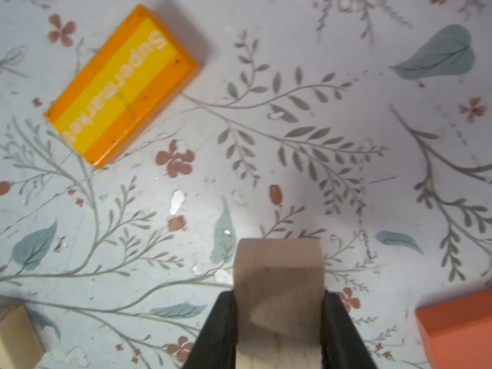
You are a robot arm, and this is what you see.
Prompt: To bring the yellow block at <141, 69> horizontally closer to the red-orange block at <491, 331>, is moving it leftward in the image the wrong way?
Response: yes

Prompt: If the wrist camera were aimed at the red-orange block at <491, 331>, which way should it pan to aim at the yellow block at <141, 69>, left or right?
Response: left

